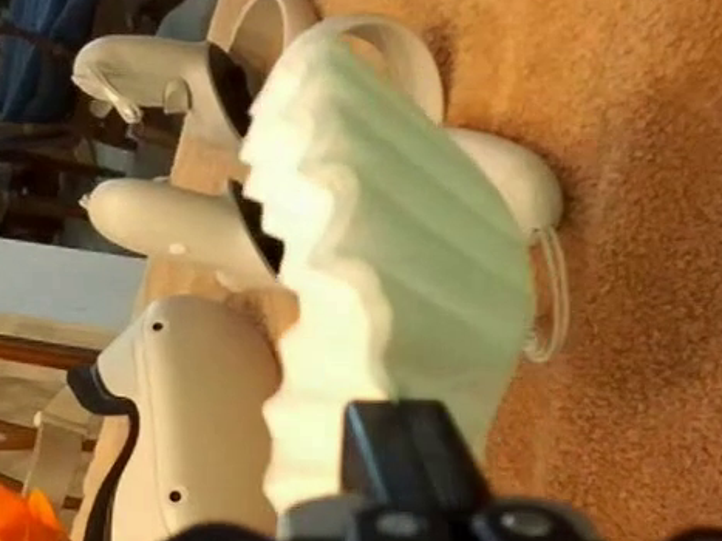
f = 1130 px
pixel (711, 424) z distance from camera (centimeters):
38.0
larger camera distance pixel (180, 357) or pixel (248, 102):
pixel (248, 102)
depth reading for pixel (404, 410) (centimeters):
16.3
distance between pixel (404, 410) and pixel (112, 190) (centimeters):
41.8
range to pixel (112, 190) (centimeters):
55.6
distance from camera to pixel (480, 108) (centimeters):
50.9
pixel (711, 424) to pixel (248, 102) straight line (centimeters):
36.4
distance camera to pixel (526, 56) (centimeters):
48.7
